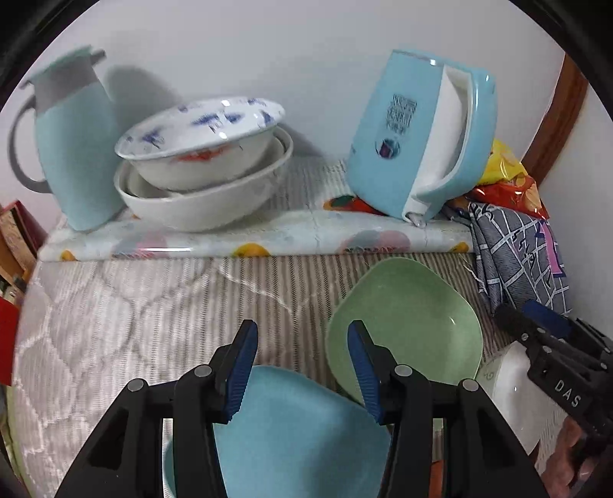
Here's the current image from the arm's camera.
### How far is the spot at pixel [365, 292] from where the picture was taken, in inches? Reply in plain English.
The camera is separated from the spot at pixel [365, 292] by 7.9 in.

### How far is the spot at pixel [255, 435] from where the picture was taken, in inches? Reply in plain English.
The camera is separated from the spot at pixel [255, 435] by 5.1 in.

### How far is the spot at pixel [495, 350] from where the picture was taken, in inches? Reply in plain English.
The camera is separated from the spot at pixel [495, 350] by 7.6 in.

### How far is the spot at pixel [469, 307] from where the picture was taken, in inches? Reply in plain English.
The camera is separated from the spot at pixel [469, 307] by 7.3 in.

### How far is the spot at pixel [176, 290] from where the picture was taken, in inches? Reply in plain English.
The camera is separated from the spot at pixel [176, 290] by 7.8 in.

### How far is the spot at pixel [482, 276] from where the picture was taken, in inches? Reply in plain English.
The camera is separated from the spot at pixel [482, 276] by 9.0 in.

